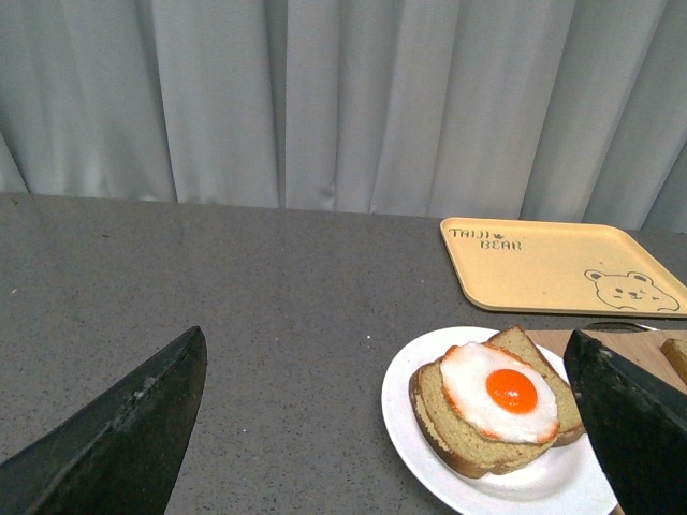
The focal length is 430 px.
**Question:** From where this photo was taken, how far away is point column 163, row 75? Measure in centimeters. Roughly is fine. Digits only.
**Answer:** 62

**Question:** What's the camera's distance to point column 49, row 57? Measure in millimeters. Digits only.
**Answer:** 618

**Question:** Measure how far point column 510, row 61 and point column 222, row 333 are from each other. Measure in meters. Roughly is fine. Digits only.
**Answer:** 0.52

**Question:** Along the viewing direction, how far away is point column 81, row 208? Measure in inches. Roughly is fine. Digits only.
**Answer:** 28

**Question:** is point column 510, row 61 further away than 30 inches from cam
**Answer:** No.

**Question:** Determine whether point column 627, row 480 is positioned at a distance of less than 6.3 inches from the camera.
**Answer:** Yes.

